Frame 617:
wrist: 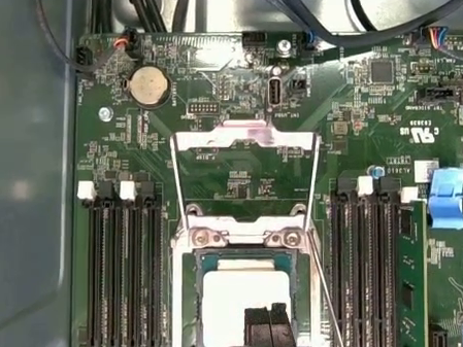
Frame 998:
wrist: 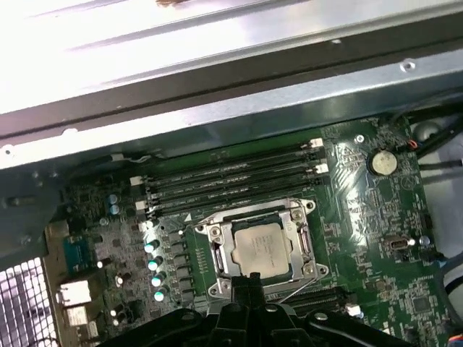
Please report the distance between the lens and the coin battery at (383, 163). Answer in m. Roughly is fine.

0.23

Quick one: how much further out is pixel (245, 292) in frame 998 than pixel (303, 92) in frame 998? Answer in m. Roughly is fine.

0.04

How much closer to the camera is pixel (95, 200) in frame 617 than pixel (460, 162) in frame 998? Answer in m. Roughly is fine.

0.04

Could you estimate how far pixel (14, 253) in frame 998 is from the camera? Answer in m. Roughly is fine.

0.19

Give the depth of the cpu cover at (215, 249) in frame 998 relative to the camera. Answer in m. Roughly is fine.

0.24

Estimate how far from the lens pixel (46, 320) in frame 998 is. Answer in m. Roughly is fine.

0.22

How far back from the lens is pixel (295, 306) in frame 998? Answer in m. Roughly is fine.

0.24

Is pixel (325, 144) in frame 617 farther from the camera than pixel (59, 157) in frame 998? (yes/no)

yes

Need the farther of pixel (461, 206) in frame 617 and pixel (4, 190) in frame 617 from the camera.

pixel (461, 206) in frame 617

